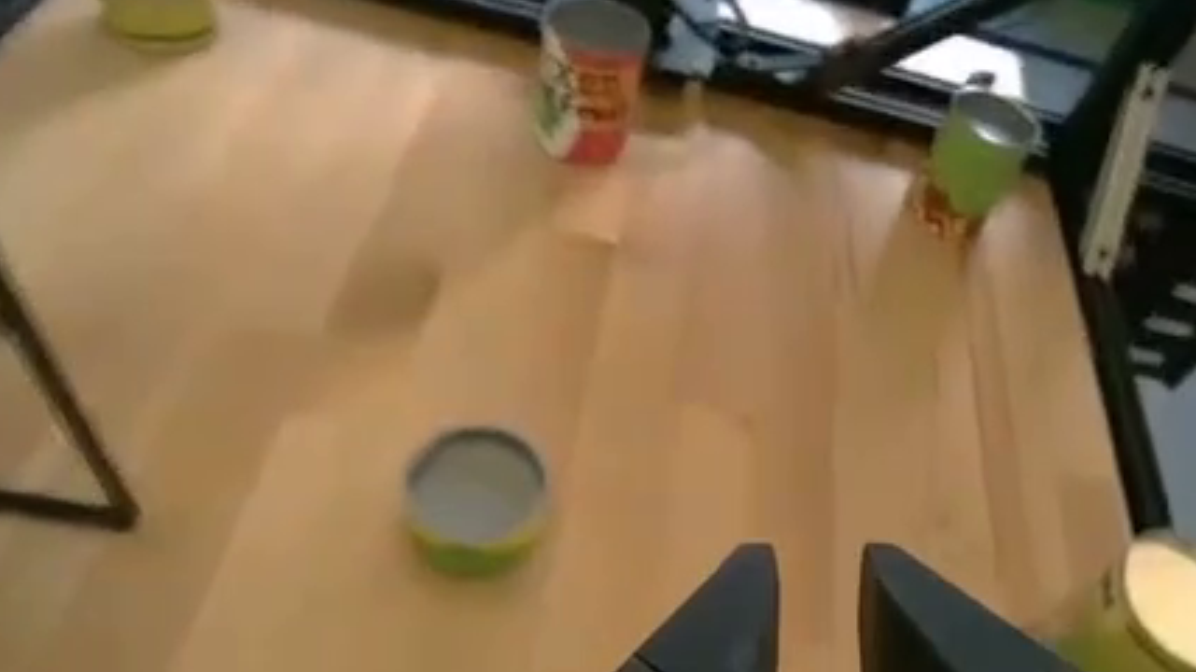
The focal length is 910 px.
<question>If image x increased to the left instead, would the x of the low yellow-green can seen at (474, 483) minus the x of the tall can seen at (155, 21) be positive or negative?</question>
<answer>Negative</answer>
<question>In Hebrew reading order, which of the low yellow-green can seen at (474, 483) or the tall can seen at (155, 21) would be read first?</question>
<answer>The low yellow-green can</answer>
